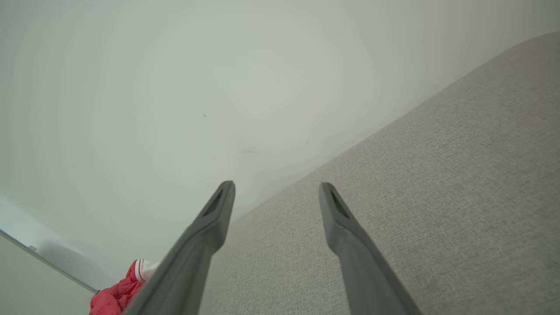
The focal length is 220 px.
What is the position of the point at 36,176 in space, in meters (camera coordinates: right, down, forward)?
(-0.916, 0.072, 0.776)

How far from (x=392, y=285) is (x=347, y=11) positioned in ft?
1.752

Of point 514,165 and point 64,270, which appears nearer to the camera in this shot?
point 514,165

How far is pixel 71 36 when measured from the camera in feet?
1.741

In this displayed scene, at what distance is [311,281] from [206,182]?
554 mm

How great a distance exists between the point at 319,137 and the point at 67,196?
98.1cm

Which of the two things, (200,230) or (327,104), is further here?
(327,104)

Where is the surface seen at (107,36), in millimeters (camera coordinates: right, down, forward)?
(-429, -303, 524)

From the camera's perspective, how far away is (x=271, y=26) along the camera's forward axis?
0.480 metres

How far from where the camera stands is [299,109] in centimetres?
56.4

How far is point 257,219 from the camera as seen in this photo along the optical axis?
0.434m

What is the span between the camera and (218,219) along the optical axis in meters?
0.085

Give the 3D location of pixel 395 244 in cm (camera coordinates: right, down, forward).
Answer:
(11.0, 8.2, 20.1)

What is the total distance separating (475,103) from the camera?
0.274m

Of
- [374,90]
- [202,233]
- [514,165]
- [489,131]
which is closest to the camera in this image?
[202,233]

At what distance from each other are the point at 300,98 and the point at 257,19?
7.93 inches

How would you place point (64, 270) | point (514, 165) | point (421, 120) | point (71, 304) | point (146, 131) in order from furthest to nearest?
1. point (64, 270)
2. point (71, 304)
3. point (146, 131)
4. point (421, 120)
5. point (514, 165)

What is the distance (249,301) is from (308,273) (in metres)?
0.090

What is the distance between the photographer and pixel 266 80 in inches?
21.15

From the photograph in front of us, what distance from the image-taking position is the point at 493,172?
18.9cm

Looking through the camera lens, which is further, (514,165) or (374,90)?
(374,90)

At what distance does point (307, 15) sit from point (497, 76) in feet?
1.174

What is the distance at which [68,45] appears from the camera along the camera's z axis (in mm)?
543
